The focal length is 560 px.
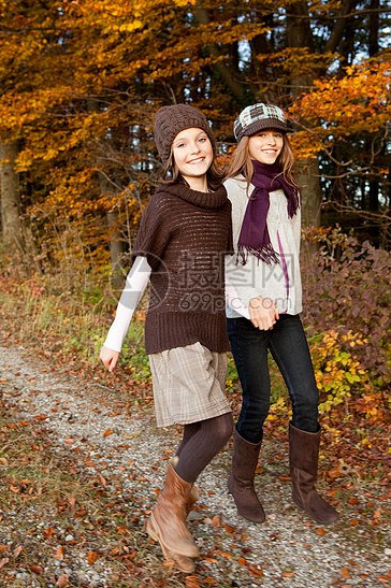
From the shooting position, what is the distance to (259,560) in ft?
8.81

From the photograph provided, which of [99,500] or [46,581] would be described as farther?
[99,500]

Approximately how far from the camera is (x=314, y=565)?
8.72ft

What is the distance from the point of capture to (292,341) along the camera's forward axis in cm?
281

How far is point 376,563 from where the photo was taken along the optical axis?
8.77 ft

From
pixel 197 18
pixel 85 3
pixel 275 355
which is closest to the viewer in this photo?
pixel 275 355

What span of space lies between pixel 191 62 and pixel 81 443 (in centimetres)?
755

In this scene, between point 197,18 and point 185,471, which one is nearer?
point 185,471

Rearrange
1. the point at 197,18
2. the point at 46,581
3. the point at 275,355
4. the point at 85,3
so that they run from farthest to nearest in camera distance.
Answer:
1. the point at 197,18
2. the point at 85,3
3. the point at 275,355
4. the point at 46,581

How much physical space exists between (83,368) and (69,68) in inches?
254

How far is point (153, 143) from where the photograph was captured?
29.5ft

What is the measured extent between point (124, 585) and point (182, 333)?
3.60 feet

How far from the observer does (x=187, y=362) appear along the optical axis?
2.41m

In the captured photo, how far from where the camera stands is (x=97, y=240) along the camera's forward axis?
35.4ft

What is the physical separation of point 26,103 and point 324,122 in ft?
16.1

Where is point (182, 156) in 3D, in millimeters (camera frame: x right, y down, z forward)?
(-60, -613, 2462)

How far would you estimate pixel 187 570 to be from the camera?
8.17 ft

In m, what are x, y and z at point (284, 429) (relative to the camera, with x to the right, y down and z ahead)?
(0.68, 1.04, 4.29)

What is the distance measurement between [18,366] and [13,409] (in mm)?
1158

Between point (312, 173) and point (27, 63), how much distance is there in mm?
5591

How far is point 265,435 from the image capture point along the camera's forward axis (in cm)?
421

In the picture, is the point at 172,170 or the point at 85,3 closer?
the point at 172,170

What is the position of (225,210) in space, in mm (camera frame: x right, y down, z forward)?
(138, -392, 2586)
